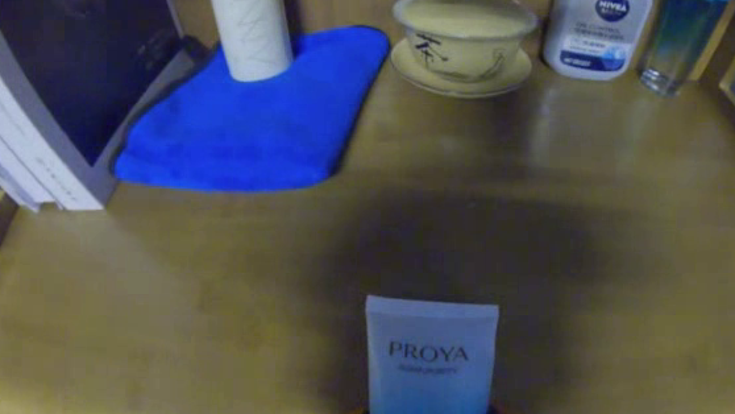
Give the depth of the countertop at (673, 294) relative to the camera. Measure in inches. Tell me briefly.
The countertop at (673, 294) sits about 5.9 inches away.

Give the depth of the lidded cup at (464, 29) relative to the camera. Measure in inches. Tell me briefly.
The lidded cup at (464, 29) sits about 7.9 inches away.

Give the depth of the point at (536, 216) relative to the camera. Measure in inches. Tell me briefly.
The point at (536, 216) sits about 7.4 inches away.

Give the depth of the blue cloth at (258, 118) relative to the camera. Measure in inches. Tell me briefly.
The blue cloth at (258, 118) sits about 8.9 inches away.

Give the depth of the point at (297, 49) relative to the camera. Measure in inches. Tell me briefly.
The point at (297, 49) sits about 11.0 inches away.

Give the depth of the point at (274, 323) relative to the camera. Measure in inches. Tell me briefly.
The point at (274, 323) sits about 6.5 inches away.

Length of the straight line joining the blue cloth at (258, 118) and the lidded cup at (464, 29)? Measure in inches. Tell me briefly.
Roughly 4.8 inches.

